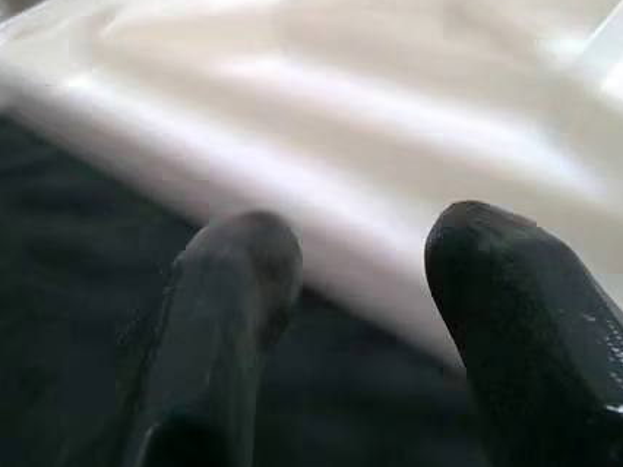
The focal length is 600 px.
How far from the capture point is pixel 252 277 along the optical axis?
0.252 ft

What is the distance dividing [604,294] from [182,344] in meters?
0.047

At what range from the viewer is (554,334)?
6.2cm

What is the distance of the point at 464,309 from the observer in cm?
8.4

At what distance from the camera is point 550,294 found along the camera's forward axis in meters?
0.066

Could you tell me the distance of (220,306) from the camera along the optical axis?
0.219 feet

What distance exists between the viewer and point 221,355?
0.062 meters

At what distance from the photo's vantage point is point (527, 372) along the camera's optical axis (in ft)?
0.215

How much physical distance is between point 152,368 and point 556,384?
0.041 m

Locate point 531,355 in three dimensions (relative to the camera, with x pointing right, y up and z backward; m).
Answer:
(0.024, -0.013, -0.064)

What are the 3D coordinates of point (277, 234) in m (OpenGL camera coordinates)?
(-0.005, 0.000, -0.092)

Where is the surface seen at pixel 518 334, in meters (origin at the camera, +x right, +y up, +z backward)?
(0.023, -0.011, -0.067)

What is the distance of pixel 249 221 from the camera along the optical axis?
9.1 cm

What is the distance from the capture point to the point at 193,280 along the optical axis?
71 millimetres
